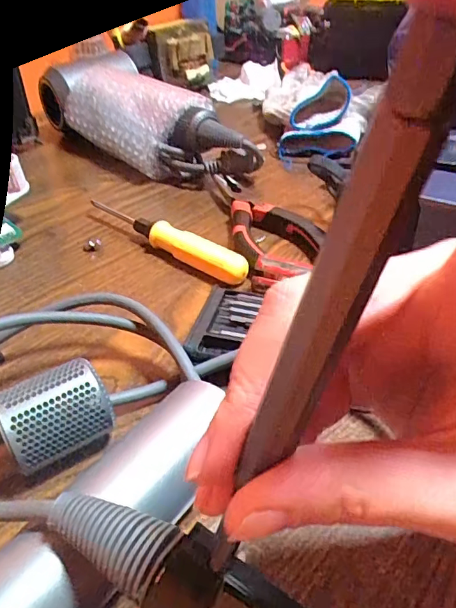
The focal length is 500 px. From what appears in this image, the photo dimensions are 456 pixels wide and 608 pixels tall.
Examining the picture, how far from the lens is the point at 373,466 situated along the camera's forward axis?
0.10 m

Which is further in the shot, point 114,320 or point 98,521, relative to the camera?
point 114,320

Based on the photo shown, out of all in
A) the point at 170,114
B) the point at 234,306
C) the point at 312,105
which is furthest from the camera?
the point at 312,105

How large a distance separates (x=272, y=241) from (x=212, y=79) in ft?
1.29

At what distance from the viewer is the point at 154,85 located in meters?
0.47

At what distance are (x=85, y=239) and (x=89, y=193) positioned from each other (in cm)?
8.0

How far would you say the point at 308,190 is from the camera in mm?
436

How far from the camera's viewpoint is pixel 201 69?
2.156 ft

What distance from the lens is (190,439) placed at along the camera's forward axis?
199mm

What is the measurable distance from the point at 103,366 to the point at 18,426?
0.07m

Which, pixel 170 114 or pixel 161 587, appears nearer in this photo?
pixel 161 587

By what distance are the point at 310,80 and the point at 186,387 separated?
51.7 centimetres

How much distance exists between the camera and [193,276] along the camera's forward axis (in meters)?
0.34

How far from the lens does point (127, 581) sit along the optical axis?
140 mm

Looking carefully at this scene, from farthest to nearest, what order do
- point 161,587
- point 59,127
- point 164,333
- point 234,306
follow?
point 59,127
point 234,306
point 164,333
point 161,587

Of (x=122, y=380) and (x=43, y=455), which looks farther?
(x=122, y=380)

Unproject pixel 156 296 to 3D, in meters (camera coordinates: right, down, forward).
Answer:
(-0.047, -0.005, 0.325)

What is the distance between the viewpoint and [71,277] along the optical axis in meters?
0.34

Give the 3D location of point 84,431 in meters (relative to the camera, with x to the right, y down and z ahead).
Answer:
(-0.062, 0.055, 0.216)

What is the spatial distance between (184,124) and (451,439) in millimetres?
388

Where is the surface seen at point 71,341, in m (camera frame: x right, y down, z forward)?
(-0.093, 0.022, 0.293)

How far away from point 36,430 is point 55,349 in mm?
89

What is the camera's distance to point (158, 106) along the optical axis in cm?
44.9
